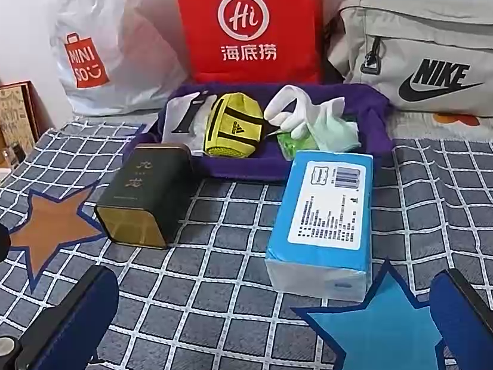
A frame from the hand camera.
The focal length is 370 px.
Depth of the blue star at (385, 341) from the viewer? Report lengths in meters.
It's about 0.284 meters away.
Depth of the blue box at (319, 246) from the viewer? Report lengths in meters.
It's about 0.312 meters away.
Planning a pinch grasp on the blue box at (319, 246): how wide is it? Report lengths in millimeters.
About 88 millimeters.
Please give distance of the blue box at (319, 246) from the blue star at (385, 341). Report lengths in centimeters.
Looks like 10.4 centimeters.
